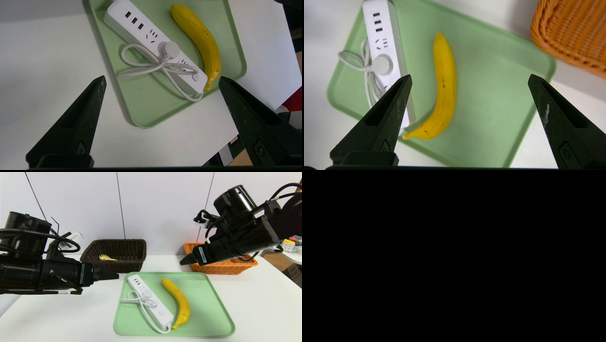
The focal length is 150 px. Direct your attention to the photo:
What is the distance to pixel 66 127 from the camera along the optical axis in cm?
7.4

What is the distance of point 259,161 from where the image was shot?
0.079 metres

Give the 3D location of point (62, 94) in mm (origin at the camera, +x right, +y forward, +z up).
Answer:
(-133, 226, -12)

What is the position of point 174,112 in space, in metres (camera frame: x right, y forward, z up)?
(0.048, 0.313, -0.053)

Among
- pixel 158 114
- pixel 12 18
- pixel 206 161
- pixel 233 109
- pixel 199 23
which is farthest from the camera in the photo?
pixel 206 161

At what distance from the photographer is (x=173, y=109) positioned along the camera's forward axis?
31.6 cm

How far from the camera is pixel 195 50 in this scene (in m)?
0.361

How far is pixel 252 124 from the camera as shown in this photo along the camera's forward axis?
0.084 meters

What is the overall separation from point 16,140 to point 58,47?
13.9 centimetres

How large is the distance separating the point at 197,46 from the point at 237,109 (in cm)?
28.3

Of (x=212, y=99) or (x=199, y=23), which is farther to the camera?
(x=212, y=99)

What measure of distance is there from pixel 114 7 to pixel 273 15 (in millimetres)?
653

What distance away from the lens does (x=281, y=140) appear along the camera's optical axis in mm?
68

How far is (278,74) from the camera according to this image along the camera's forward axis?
1.800 ft

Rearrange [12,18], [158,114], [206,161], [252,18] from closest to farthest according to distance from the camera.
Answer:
[12,18] < [158,114] < [206,161] < [252,18]

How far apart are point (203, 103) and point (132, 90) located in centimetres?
18.2

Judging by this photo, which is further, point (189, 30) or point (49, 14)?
point (189, 30)

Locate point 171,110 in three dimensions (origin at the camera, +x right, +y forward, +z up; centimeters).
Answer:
(4.1, 31.1, -5.1)

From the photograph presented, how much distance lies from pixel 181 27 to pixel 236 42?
205mm

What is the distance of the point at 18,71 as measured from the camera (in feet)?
0.673

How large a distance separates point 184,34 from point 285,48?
52.2 cm

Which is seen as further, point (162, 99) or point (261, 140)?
point (162, 99)

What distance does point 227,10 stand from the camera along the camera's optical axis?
1.418ft
